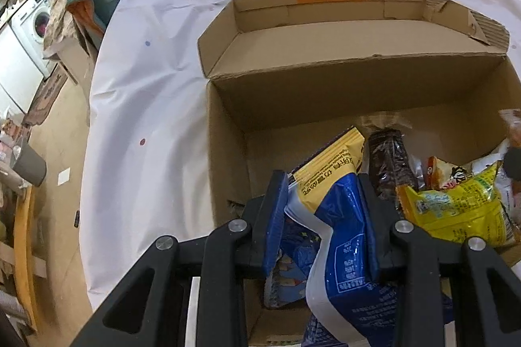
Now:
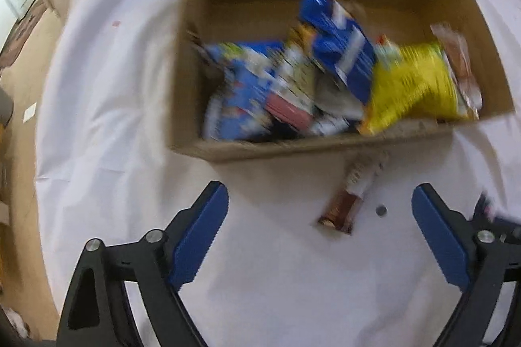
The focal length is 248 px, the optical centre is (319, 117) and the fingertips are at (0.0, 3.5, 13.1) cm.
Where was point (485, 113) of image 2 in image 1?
out of view
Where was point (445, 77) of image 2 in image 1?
[496, 219]
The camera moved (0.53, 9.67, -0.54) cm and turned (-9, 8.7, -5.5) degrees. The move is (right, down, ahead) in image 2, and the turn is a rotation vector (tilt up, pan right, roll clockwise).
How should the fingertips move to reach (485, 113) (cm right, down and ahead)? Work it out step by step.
In image 1: out of view, so can't triangulate
Estimated depth ≈ 21.8 cm
Right of the camera ≈ 17.5 cm
Down from the camera ≈ -0.5 cm
Offset = (right, down, depth) − fingertips = (17.5, -0.5, 21.8) − (0.0, 3.5, 13.1) = (17.5, -4.0, 8.7) cm
Between the fingers? no
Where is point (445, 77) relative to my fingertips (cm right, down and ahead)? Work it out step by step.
In image 1: (496, 219)
Lens distortion: too large to triangulate
Estimated depth ≈ 17.8 cm
Right of the camera ≈ 10.1 cm
Down from the camera ≈ -3.2 cm
Offset = (right, down, depth) − fingertips = (10.1, -3.2, 17.8) − (0.0, 3.5, 13.1) = (10.1, -6.7, 4.7) cm
Between the fingers? no
